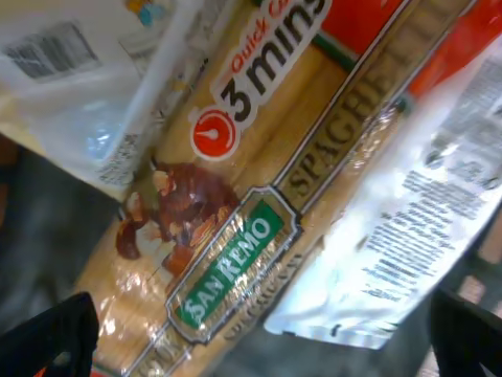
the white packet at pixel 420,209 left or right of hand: right
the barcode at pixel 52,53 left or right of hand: left
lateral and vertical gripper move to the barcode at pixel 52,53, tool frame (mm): left 74; up 63
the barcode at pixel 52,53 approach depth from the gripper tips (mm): 57
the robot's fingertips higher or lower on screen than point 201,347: higher
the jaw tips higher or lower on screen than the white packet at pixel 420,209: lower
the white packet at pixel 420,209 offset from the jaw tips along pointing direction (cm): 5.3
